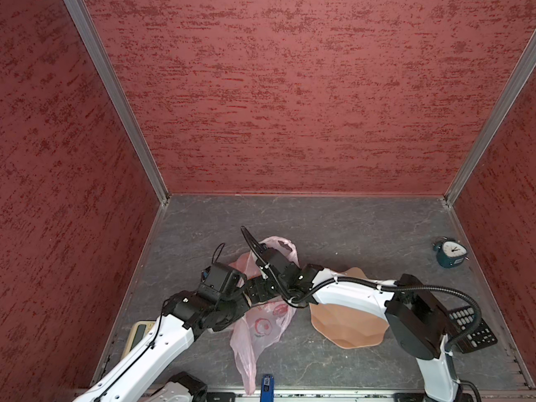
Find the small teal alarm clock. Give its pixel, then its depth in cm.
(451, 253), 101.8 cm
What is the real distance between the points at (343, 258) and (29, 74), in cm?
94.9
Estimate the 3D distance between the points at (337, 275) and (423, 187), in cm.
81.3
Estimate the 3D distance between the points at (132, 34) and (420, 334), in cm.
99.9
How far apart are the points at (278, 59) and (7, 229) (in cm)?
74.8
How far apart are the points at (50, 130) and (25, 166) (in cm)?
11.6
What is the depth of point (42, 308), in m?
0.672
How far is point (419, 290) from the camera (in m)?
0.529
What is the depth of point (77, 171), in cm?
77.9
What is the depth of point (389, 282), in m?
0.546
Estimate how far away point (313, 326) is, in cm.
82.7
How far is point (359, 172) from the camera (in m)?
1.180
